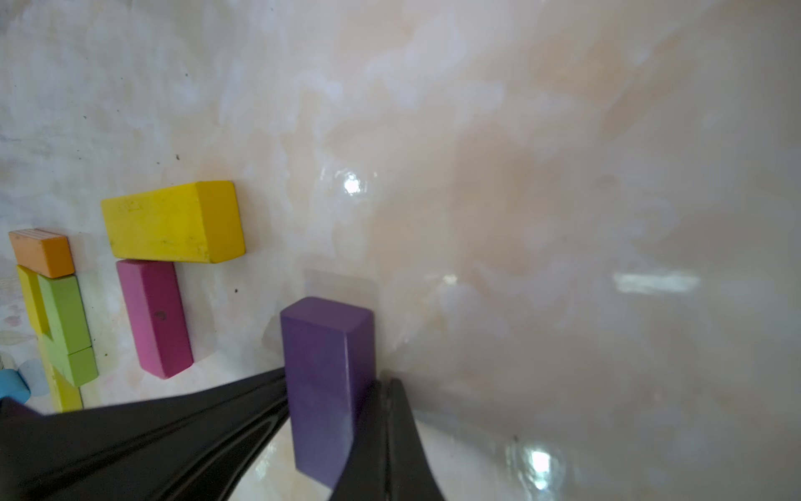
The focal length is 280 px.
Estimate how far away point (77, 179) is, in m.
0.198
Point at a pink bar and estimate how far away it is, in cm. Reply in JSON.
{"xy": [148, 280], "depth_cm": 14.2}
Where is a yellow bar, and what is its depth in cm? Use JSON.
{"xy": [179, 223], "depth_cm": 11.5}
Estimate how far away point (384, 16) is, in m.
0.079
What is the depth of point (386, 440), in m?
0.071
